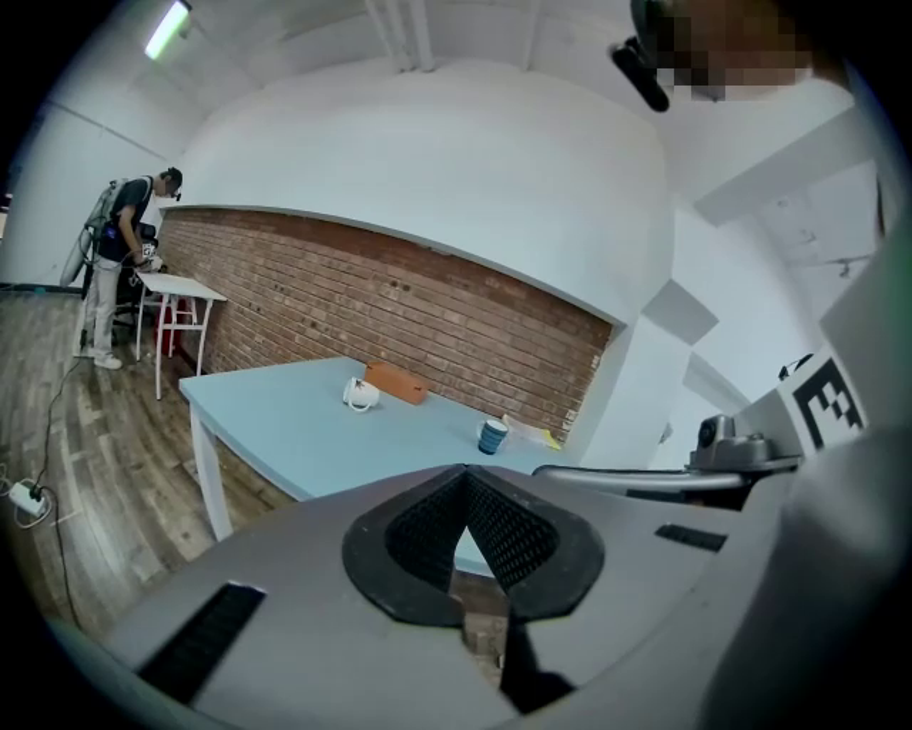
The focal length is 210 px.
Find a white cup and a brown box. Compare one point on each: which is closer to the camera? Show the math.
White cup: at (359, 395), depth ~ 58.1 cm
Brown box: at (398, 382), depth ~ 79.4 cm
Comparison: 58.1 < 79.4
Closer: white cup
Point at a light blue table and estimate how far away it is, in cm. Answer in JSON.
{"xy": [285, 428], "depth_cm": 37.0}
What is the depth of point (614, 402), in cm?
81.8
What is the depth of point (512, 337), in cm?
101.2
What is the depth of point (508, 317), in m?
1.006
